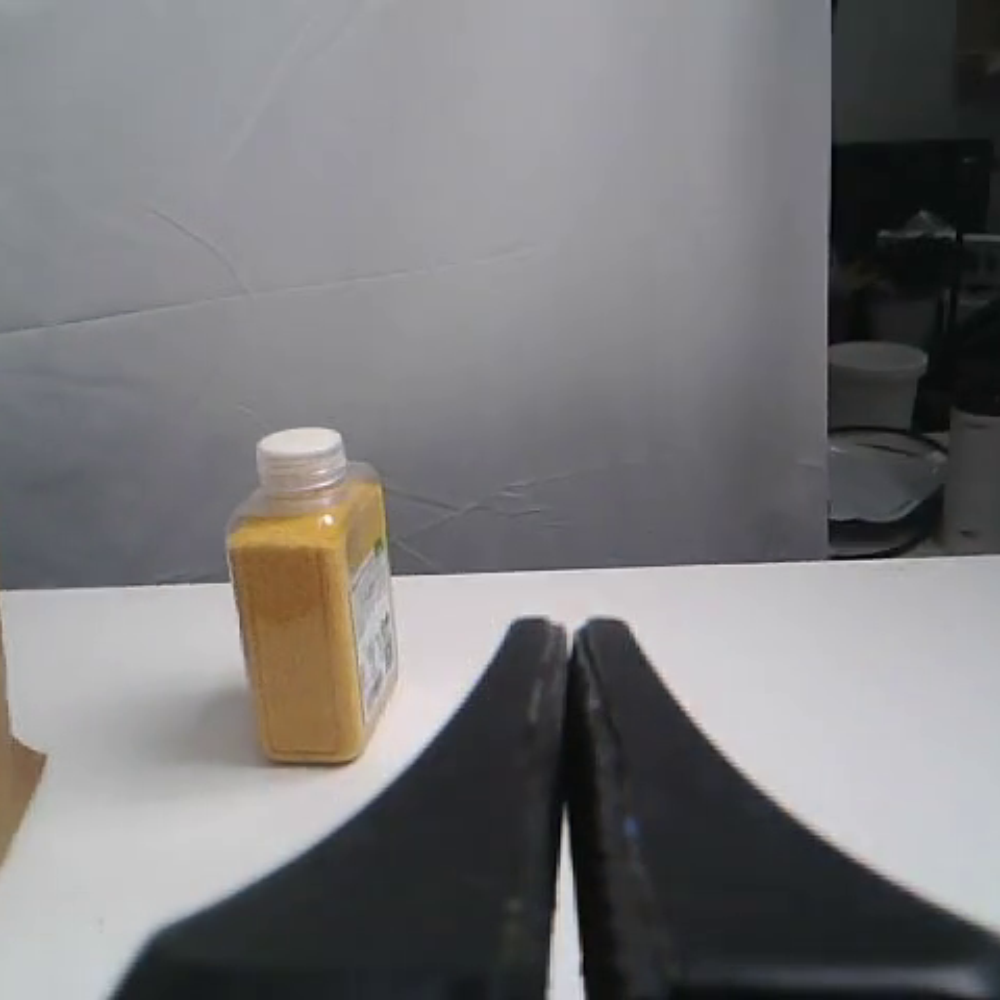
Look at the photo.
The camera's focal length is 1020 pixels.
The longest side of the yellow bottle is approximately 16.6 cm.
